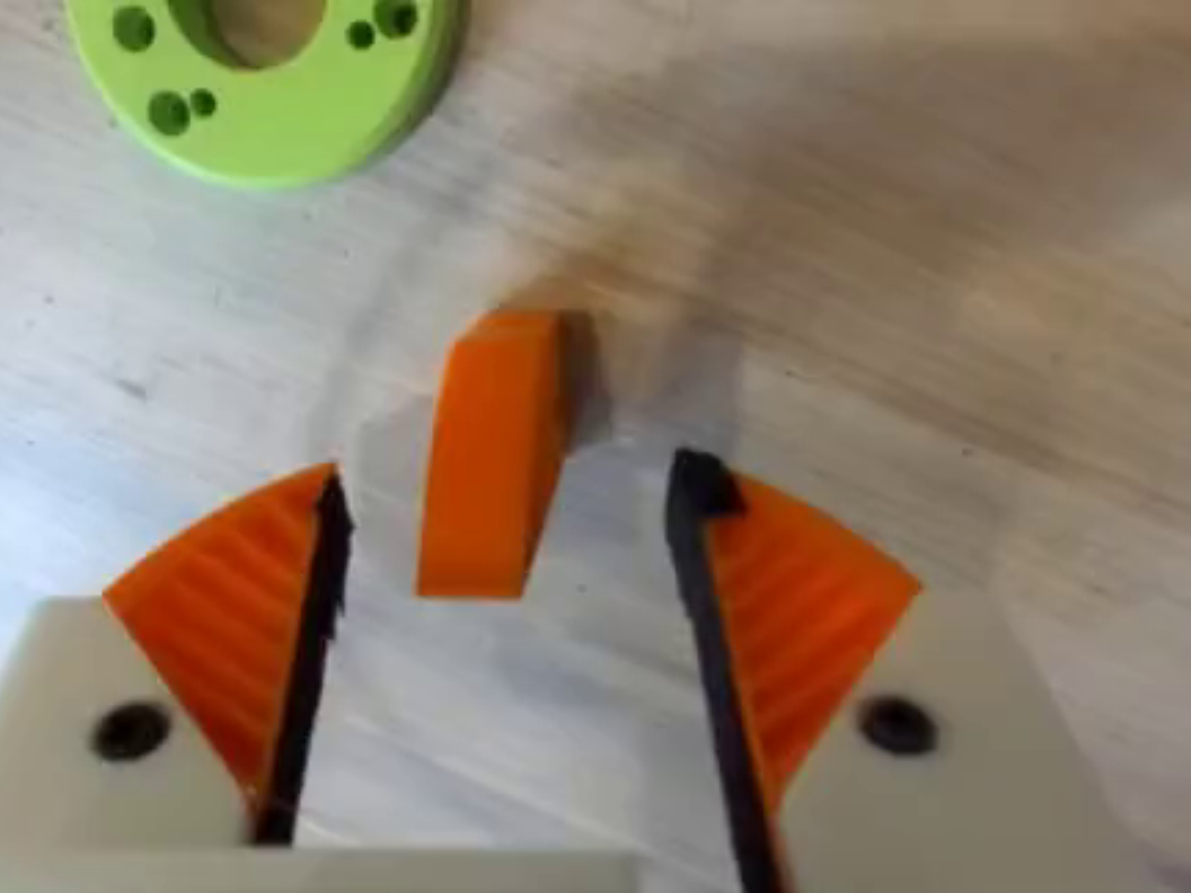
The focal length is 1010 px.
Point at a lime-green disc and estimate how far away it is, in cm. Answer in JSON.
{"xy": [277, 125], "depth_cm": 24.0}
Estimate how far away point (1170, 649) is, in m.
0.259
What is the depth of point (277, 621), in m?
0.146
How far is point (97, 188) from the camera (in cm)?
27.2
